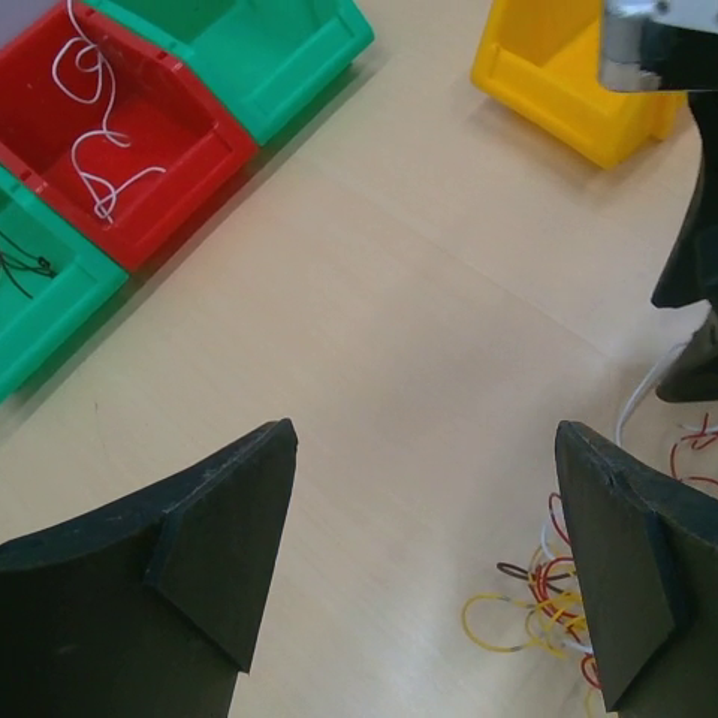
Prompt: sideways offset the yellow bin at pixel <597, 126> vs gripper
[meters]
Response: 0.094 m right

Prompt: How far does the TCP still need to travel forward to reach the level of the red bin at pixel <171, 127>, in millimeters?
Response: approximately 348 mm

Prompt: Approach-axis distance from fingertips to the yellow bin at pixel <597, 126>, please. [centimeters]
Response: approximately 24.1 cm

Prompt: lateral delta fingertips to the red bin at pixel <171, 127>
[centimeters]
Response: 20.7 cm left

